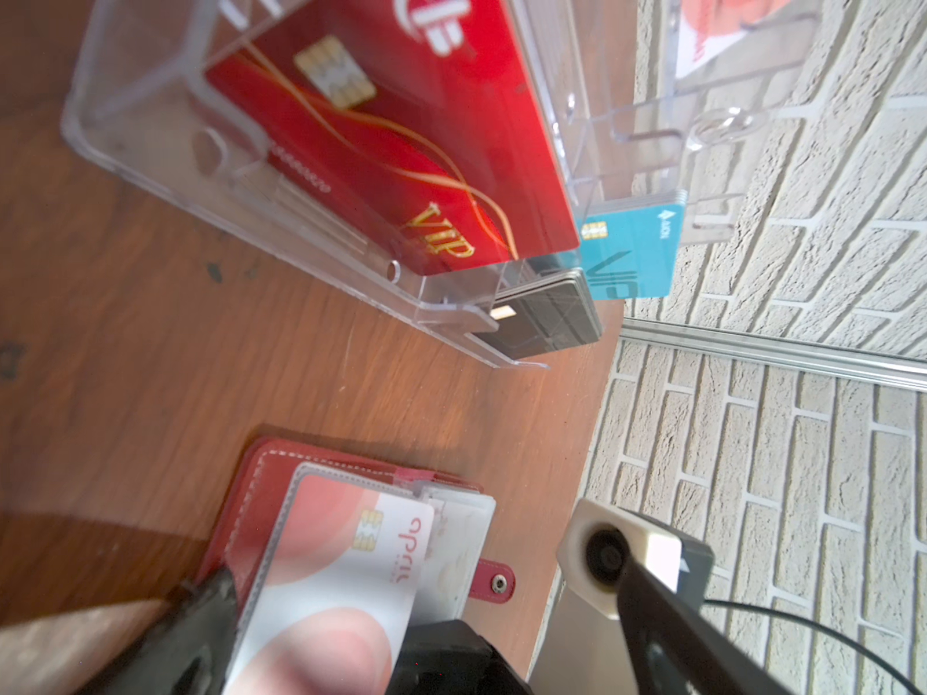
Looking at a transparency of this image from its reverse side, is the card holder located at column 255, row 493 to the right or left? right
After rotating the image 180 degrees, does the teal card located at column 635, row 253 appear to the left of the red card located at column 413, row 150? yes
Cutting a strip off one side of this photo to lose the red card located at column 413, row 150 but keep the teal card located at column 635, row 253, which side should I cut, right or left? left
